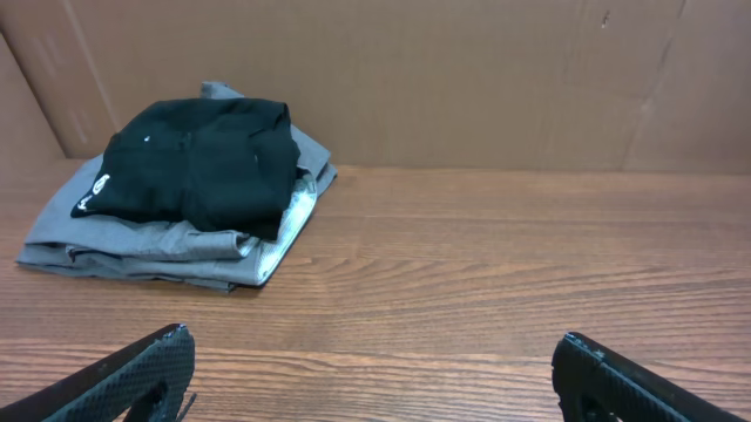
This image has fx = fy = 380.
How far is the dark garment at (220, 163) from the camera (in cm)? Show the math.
Actual size ≈ 20.3 cm
Edges: (105, 150), (296, 173)
Size in pixels = √((296 − 105)² + (173 − 150)²) = 192 px
Distance = focal length × actual size / size in pixels = 380 × 20.3 / 192 = 40.2 cm
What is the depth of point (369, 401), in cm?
26.3
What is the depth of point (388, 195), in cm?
53.3
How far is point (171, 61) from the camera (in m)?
0.540
